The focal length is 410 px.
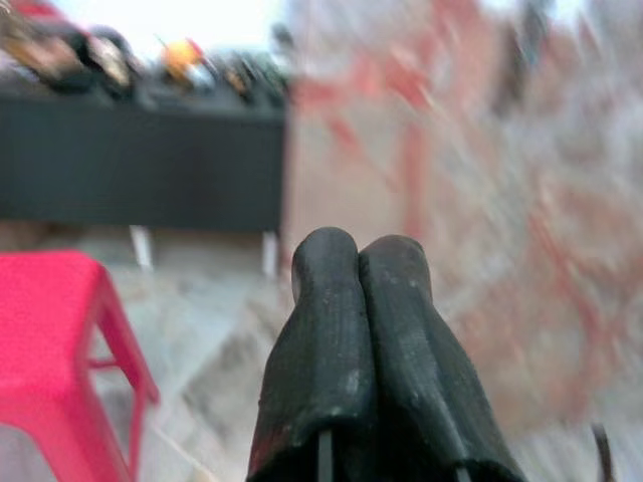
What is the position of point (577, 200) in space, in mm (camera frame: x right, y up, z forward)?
(287, 43, 454)

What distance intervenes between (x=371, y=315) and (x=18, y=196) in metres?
1.152

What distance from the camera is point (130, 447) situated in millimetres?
702

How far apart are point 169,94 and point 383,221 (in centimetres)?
74.5

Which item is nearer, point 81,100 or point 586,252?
point 586,252

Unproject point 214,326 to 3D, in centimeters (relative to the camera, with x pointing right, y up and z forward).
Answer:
(-28.4, -23.0, 104.6)

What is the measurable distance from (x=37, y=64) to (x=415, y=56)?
1041 mm

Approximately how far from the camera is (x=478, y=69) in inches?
14.12

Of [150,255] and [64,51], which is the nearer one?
[64,51]

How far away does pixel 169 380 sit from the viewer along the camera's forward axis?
909mm

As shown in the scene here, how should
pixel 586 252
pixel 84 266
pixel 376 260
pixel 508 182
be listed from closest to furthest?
pixel 376 260
pixel 508 182
pixel 586 252
pixel 84 266

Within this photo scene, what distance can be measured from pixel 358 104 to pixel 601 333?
1.700 ft

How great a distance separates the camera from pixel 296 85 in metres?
0.342

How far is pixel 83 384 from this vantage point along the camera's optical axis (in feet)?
1.520

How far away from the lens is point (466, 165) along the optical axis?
40.6 cm

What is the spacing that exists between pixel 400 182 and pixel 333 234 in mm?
321

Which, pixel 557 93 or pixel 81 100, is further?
pixel 81 100

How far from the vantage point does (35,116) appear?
2.834ft

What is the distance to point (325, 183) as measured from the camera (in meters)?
0.392

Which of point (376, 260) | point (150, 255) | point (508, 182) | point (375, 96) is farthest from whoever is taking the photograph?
point (150, 255)

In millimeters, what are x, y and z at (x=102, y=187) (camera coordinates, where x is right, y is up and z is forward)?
(-523, 121, 952)

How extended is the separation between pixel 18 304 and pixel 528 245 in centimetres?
64.4

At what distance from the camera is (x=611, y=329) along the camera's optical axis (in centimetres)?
59.1
